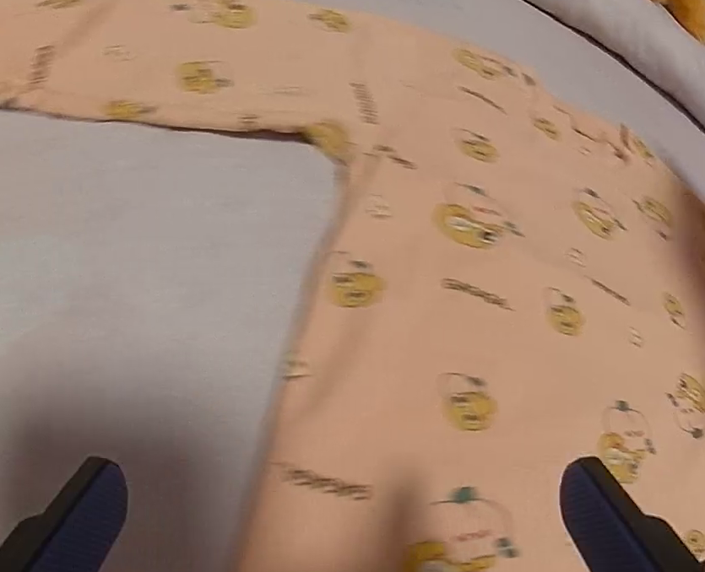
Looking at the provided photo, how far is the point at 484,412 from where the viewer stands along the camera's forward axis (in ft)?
0.675

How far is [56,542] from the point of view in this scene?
0.073 meters

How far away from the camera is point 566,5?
18.58 inches

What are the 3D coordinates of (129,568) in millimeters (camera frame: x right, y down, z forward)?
(-70, 87, 134)

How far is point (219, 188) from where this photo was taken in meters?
0.219

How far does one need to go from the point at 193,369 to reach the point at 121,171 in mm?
95

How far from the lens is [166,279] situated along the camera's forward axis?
19.0 centimetres

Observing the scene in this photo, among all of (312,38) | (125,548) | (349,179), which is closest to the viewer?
(125,548)

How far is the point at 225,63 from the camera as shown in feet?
0.850

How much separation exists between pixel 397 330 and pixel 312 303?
0.036 metres

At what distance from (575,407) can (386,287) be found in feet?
0.351

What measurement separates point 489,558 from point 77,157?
0.777ft

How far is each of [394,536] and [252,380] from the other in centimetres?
7.5

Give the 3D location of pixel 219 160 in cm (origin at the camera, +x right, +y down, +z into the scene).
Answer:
(-6.0, -5.7, 22.7)

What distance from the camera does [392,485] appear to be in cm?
17.6

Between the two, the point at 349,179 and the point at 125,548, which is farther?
the point at 349,179

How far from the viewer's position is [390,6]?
35.8 centimetres

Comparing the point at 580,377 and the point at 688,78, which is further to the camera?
the point at 688,78

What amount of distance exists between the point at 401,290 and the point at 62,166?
6.19 inches

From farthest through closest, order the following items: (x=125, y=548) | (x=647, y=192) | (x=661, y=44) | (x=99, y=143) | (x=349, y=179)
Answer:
(x=661, y=44) → (x=647, y=192) → (x=349, y=179) → (x=99, y=143) → (x=125, y=548)

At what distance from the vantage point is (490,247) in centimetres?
25.5

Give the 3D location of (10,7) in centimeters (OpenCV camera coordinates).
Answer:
(-20.0, -16.9, 22.5)

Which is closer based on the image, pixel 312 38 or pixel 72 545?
pixel 72 545
